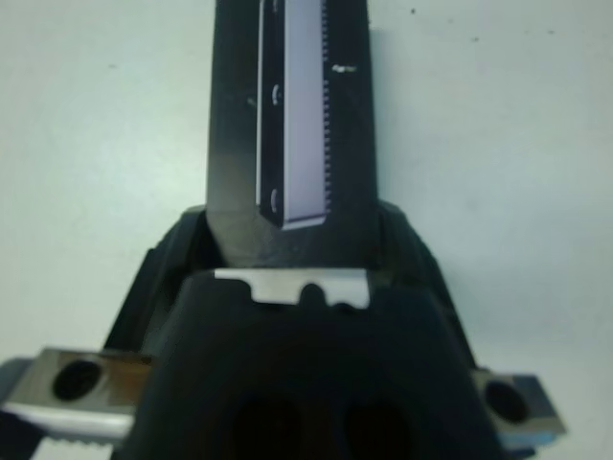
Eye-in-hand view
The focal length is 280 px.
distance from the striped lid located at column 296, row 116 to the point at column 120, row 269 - 113 mm.
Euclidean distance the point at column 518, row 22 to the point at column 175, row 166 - 178 mm.
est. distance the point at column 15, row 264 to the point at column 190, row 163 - 108 mm.
